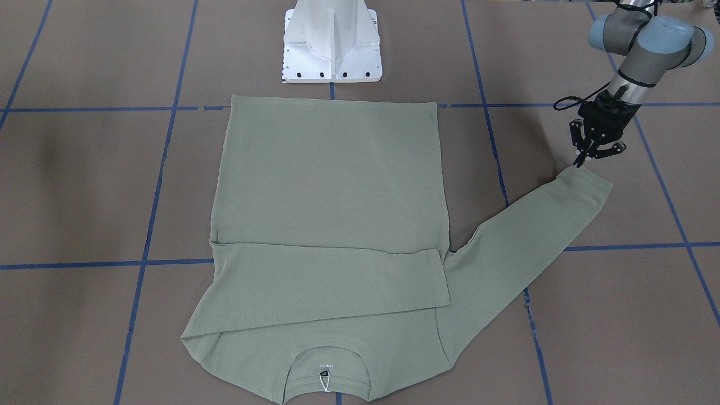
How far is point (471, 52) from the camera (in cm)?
110.3
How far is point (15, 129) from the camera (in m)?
0.925
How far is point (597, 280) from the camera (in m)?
0.840
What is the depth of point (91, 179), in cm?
88.3
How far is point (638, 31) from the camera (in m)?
0.810
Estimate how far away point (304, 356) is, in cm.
74.7
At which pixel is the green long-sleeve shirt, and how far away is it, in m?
(337, 279), 0.808 m
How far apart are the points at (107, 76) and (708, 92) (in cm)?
162.8
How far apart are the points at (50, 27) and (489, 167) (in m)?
1.238
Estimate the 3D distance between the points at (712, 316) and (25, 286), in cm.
141.2
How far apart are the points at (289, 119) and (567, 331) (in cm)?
78.4
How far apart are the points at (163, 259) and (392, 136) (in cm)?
58.6
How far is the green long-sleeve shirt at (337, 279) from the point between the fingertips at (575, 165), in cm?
63.0
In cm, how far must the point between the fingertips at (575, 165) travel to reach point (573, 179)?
3.4
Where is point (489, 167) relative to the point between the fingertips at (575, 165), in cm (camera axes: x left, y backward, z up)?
20.3, -1.1, -0.4
